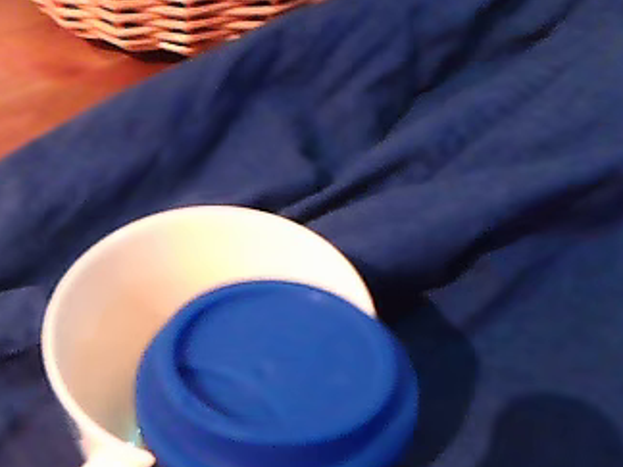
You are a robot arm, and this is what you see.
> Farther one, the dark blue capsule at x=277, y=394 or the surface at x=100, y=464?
The surface at x=100, y=464.
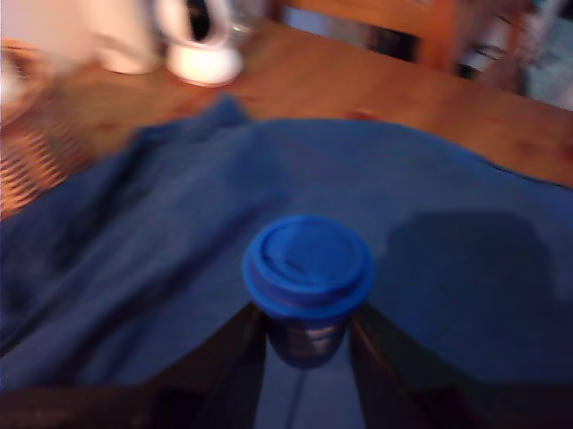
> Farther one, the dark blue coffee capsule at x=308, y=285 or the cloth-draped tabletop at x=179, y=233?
The cloth-draped tabletop.
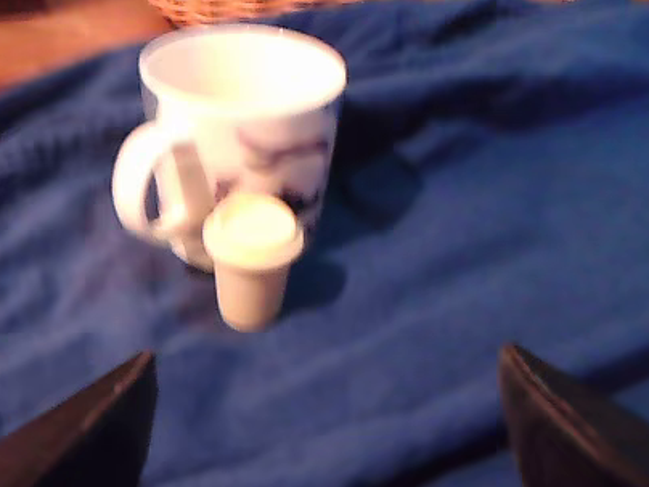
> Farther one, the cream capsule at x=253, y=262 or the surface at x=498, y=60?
The surface at x=498, y=60.
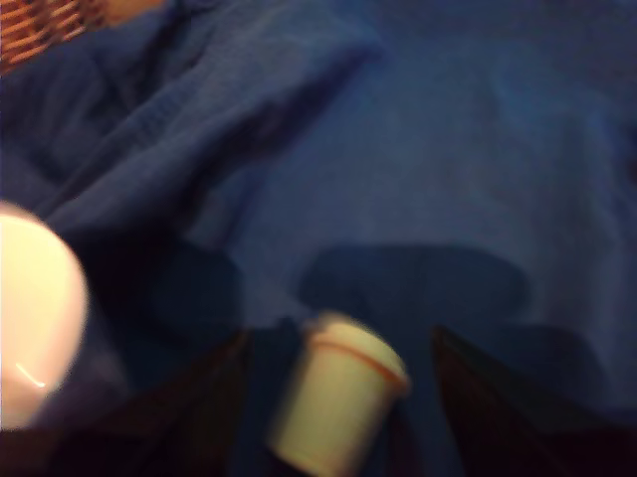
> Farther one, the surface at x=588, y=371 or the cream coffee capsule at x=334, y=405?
The surface at x=588, y=371.
